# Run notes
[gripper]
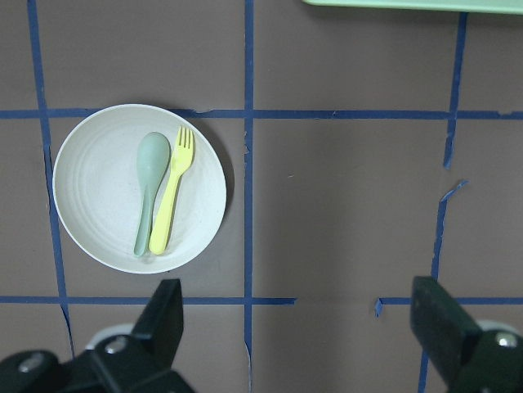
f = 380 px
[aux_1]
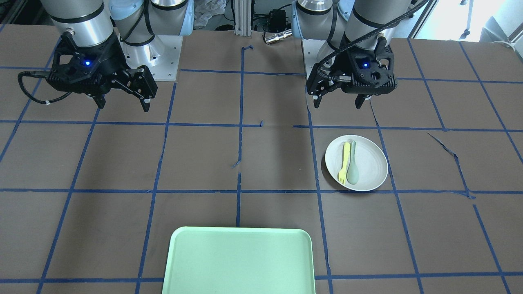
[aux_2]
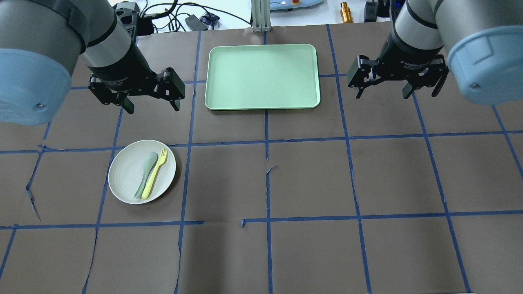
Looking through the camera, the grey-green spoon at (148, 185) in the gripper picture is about 450 millimetres away.
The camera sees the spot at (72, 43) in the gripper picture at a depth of 424 millimetres.
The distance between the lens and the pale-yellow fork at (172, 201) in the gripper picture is 455 millimetres.
